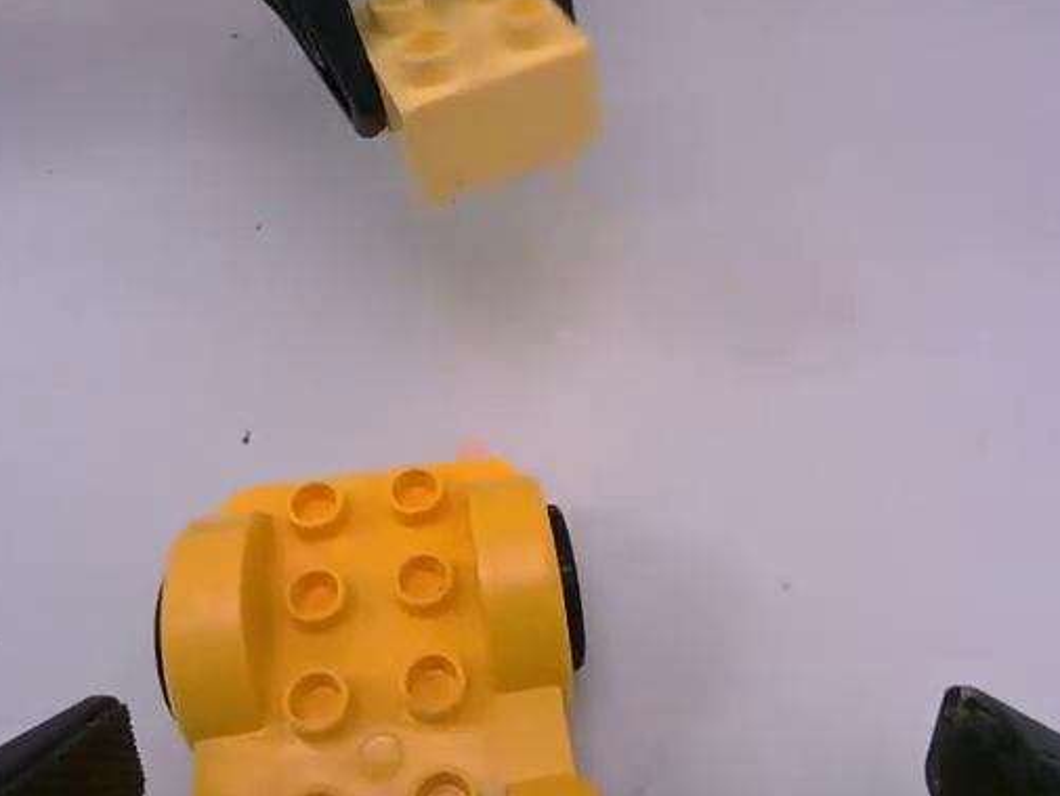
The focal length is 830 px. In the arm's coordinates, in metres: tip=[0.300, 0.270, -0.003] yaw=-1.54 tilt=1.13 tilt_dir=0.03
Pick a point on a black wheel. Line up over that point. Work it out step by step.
Black wheel: at (553, 511)
Going straight down, the gripper lands at: (532, 773)
Error right in the picture ≈ 0.004 m
Error up in the picture ≈ 0.040 m
Picture right, in the arm's axes = (cos(yaw), sin(yaw)) = (cos(-1.54), sin(-1.54)) = (0.031, -1.000)
Picture up, in the arm's axes = (-sin(yaw), cos(yaw)) = (1.000, 0.031)
Move = error right × picture right + error up × picture up = 0.004 × (0.031, -1.000) + 0.040 × (1.000, 0.031) = (0.040, -0.003) m
Target = tip + move = (0.300, 0.270) + (0.040, -0.003) = (0.340, 0.267) m
Length of the move = √(0.040² + (-0.003)²) = 0.040 m
Lined up before the move (within 0.02 m)? 0.040 ≥ 0.02, so no
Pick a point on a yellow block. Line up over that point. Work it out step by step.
Yellow block: at (488, 76)
Going straight down, the gripper lands at: (532, 773)
Error right in the picture ≈ -0.005 m
Error up in the picture ≈ 0.094 m
Picture right, in the arm's axes = (cos(yaw), sin(yaw)) = (cos(-1.54), sin(-1.54)) = (0.031, -1.000)
Picture up, in the arm's axes = (-sin(yaw), cos(yaw)) = (1.000, 0.031)
Move = error right × picture right + error up × picture up = -0.005 × (0.031, -1.000) + 0.094 × (1.000, 0.031) = (0.094, 0.008) m
Target = tip + move = (0.300, 0.270) + (0.094, 0.008) = (0.394, 0.278) m
Length of the move = √(0.094² + 0.008²) = 0.094 m
Lined up before the move (within 0.02 m)? 0.094 ≥ 0.02, so no
